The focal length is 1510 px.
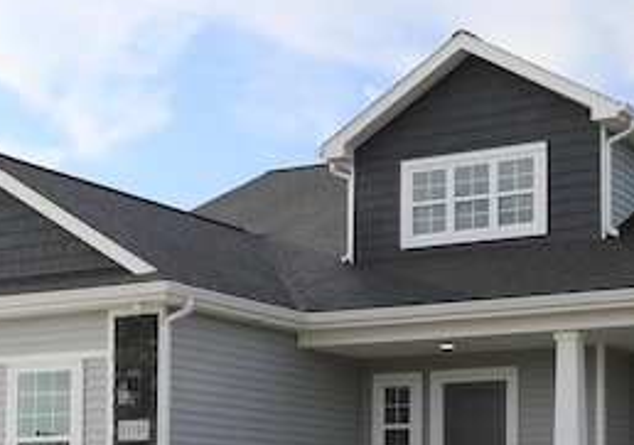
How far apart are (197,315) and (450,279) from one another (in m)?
3.34

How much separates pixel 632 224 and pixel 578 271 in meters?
1.54

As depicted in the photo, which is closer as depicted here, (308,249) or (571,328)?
(571,328)

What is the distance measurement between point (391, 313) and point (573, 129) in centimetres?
348

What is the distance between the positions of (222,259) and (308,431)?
8.28 feet

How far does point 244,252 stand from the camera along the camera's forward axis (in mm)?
21159

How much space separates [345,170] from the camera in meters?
21.5

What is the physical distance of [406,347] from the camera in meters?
19.7

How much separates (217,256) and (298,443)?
2671 millimetres

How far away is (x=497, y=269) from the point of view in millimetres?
19012

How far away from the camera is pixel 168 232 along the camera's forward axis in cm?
2004

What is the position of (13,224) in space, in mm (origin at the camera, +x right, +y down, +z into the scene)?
(-3857, 38, 19503)

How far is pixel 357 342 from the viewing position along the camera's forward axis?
62.9ft

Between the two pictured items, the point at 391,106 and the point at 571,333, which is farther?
the point at 391,106

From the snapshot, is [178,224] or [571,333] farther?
[178,224]

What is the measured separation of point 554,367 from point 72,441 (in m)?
6.12

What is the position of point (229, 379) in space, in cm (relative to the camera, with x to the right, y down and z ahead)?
(-106, 191, 1834)

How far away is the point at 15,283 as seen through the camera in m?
19.0

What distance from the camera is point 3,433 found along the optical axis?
1855cm

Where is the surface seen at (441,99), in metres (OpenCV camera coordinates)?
(1.69, -1.67, 20.65)

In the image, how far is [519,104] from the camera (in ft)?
65.7
